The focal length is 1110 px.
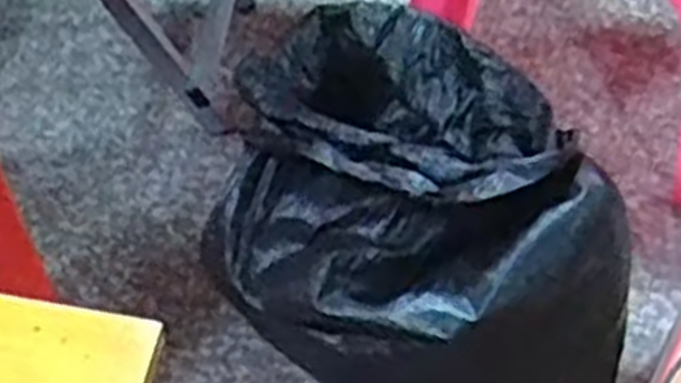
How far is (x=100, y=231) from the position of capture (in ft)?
3.792

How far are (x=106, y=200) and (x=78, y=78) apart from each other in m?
0.214

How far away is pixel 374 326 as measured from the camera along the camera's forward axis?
908 millimetres

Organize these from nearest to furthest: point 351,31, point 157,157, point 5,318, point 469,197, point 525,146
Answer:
point 5,318 → point 469,197 → point 525,146 → point 351,31 → point 157,157

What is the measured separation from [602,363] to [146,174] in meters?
0.536

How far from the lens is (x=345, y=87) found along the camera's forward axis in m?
1.117

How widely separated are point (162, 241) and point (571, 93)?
20.75 inches

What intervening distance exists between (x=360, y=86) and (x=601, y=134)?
331 millimetres

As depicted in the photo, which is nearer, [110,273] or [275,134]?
[275,134]

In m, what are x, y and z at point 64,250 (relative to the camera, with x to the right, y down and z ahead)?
(-0.285, 0.061, 1.136)

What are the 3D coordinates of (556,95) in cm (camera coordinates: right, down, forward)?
(26.0, -11.6, 134.4)

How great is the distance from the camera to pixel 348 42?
110.0cm

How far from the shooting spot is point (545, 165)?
35.28 inches

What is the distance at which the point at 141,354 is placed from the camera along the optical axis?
46.5cm

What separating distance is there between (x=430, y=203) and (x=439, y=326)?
0.325 feet

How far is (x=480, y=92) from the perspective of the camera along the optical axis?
3.347 feet

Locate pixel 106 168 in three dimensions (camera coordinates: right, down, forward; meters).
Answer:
(-0.260, -0.026, 1.221)

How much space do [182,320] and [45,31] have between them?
49.9 centimetres

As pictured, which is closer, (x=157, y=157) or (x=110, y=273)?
(x=110, y=273)

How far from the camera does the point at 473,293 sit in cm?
89.8

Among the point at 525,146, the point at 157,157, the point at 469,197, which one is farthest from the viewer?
the point at 157,157

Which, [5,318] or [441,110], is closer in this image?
[5,318]

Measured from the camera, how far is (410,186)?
35.55 inches
